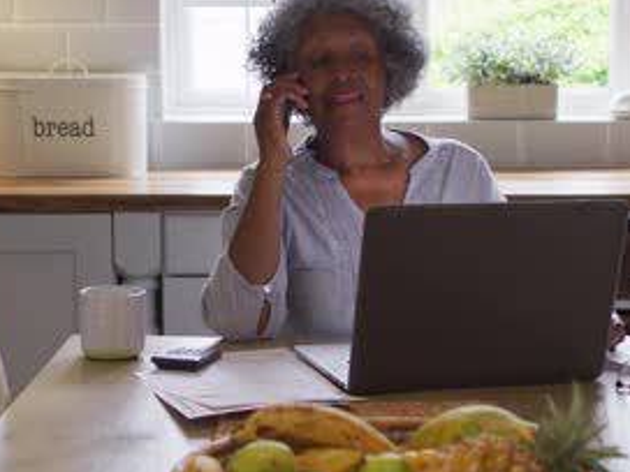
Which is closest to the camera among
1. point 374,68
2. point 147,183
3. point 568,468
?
point 568,468

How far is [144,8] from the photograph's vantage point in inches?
176

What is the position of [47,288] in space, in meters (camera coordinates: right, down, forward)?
(-0.56, 0.11, 3.91)

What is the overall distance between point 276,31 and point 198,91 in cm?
152

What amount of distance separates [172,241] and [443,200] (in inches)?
35.0

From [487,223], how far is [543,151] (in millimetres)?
2371

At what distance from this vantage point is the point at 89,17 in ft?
14.7

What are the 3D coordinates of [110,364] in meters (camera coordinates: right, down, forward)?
(-0.28, 0.17, 2.54)

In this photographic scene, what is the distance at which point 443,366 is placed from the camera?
90.3 inches

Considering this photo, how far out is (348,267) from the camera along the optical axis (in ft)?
9.99

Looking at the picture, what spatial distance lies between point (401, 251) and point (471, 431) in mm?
523

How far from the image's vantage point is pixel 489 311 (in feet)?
7.41

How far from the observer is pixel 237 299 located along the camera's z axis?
9.61ft

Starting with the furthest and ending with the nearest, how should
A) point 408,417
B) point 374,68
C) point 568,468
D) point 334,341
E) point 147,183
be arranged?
point 147,183 → point 374,68 → point 334,341 → point 408,417 → point 568,468

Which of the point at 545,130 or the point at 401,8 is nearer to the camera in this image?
the point at 401,8

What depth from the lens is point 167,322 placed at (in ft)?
12.9

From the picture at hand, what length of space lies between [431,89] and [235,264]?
1823 millimetres

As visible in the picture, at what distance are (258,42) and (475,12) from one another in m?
1.55

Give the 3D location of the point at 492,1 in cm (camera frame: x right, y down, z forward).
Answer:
(44, -58, 468)

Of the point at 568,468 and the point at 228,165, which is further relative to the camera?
the point at 228,165

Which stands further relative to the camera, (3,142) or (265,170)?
(3,142)

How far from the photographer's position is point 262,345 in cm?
268

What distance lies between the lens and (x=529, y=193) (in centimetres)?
391
